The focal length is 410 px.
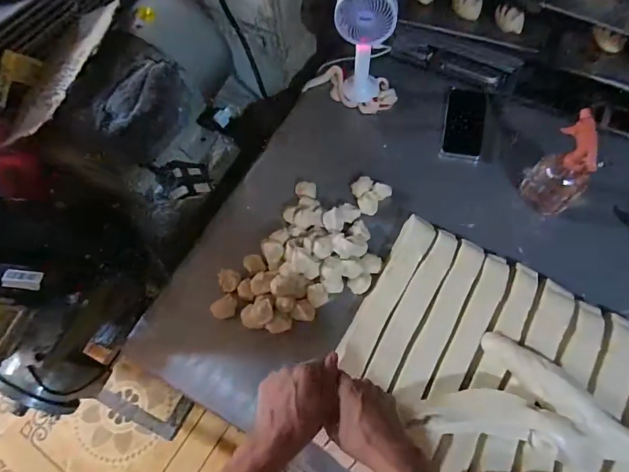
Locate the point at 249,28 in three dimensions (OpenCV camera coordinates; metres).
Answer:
(-0.140, -0.451, 0.879)

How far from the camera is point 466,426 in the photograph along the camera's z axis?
1.883 ft

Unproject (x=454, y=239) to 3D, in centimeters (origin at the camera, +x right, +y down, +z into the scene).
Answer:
(24.1, 0.6, 69.6)

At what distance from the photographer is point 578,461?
1.759 feet

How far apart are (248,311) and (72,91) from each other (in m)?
0.45

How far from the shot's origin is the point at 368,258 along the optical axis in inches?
27.66

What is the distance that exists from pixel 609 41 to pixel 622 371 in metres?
0.58

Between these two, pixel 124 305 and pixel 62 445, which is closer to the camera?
pixel 124 305

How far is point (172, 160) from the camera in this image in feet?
2.59

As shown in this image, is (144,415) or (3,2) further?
(144,415)

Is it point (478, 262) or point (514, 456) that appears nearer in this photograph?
point (514, 456)

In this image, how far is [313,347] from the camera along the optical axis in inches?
26.54

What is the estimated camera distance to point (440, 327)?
0.64 m

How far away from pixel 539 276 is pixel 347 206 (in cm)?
34.3

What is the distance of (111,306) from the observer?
778mm

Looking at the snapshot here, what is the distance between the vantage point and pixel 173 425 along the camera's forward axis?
1183 millimetres

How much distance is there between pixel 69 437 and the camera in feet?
4.42

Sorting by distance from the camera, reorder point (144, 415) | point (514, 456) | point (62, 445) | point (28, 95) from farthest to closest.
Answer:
1. point (62, 445)
2. point (144, 415)
3. point (28, 95)
4. point (514, 456)

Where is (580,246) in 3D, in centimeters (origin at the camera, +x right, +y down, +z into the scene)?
(45.4, 1.9, 68.4)

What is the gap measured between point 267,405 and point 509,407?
1.110 ft

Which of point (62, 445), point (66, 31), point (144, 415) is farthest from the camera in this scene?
point (62, 445)

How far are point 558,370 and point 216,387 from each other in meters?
0.52

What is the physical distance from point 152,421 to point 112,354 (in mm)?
395
